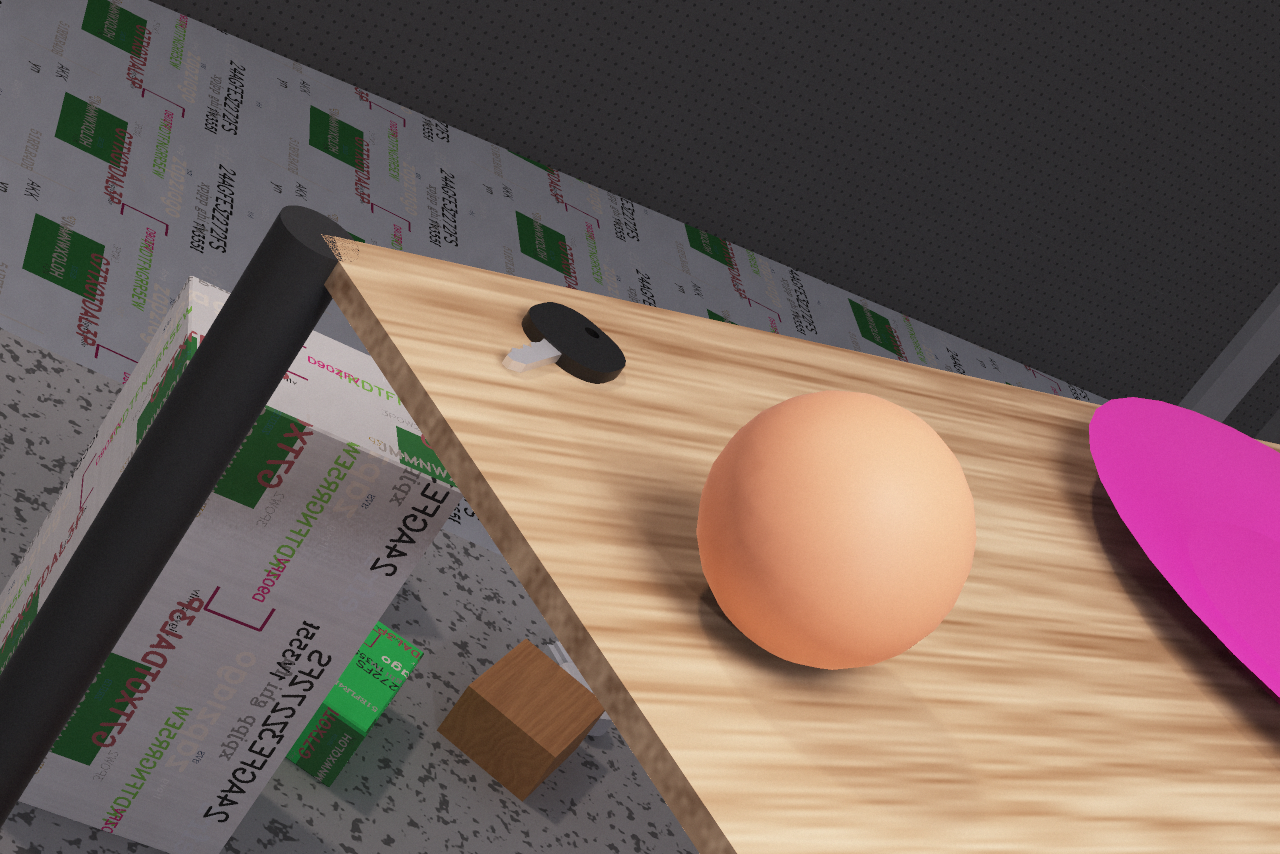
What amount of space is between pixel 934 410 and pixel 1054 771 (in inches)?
6.32

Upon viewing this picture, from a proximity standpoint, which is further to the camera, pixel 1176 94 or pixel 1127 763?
pixel 1176 94

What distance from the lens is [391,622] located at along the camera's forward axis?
1010mm

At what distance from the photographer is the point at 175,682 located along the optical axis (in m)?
0.777

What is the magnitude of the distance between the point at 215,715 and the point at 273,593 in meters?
0.053

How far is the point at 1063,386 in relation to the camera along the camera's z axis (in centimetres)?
475.9

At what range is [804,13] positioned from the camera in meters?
4.070

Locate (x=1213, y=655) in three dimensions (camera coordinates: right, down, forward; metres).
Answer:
(0.153, 0.061, 0.636)

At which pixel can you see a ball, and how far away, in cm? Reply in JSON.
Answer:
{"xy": [836, 529], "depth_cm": 46.0}

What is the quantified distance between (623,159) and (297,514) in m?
3.432

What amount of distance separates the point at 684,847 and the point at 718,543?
1.798 feet

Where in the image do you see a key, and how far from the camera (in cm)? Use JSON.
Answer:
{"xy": [566, 345], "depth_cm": 55.0}

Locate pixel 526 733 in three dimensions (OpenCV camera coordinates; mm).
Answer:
(-45, 122, 952)

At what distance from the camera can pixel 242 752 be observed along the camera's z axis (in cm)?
79.6

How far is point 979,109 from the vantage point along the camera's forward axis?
4.306 m

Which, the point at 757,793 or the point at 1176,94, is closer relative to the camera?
the point at 757,793

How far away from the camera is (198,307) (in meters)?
0.750

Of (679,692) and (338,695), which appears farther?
(338,695)

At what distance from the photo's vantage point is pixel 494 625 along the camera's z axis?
3.463 feet
